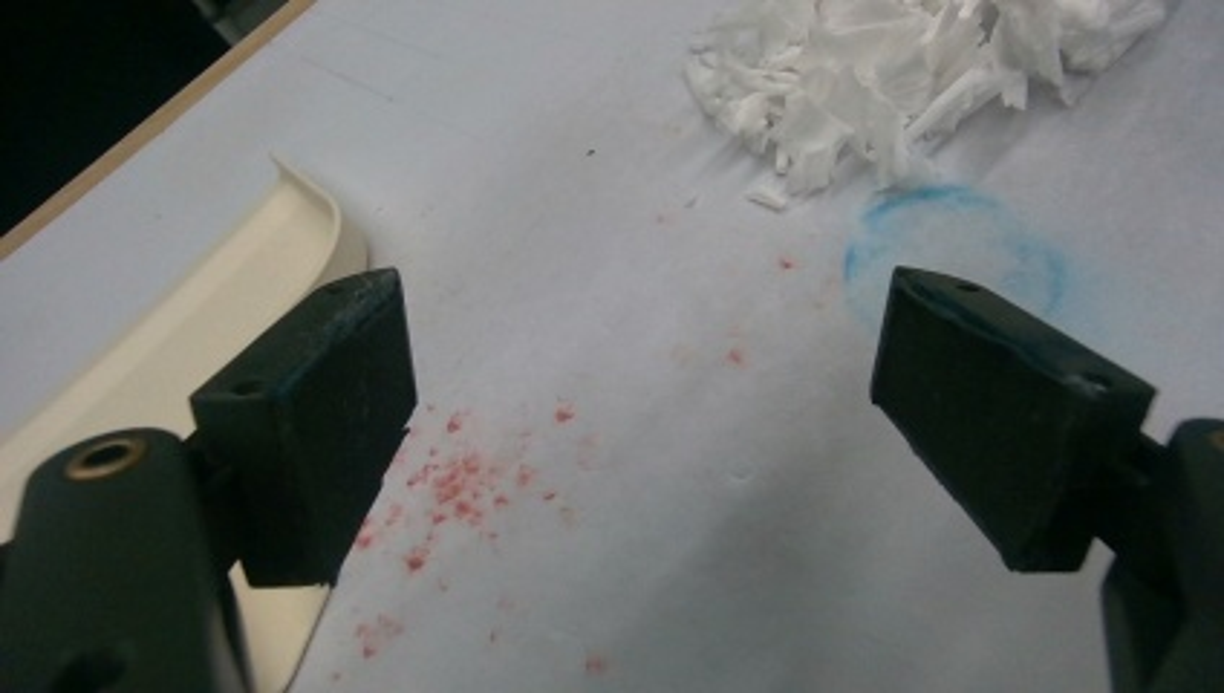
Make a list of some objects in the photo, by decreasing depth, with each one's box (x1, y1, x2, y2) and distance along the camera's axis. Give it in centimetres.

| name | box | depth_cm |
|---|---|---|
| cream plastic tray | [0, 159, 367, 690] | 23.6 |
| crumpled white paper | [687, 0, 1166, 196] | 18.3 |

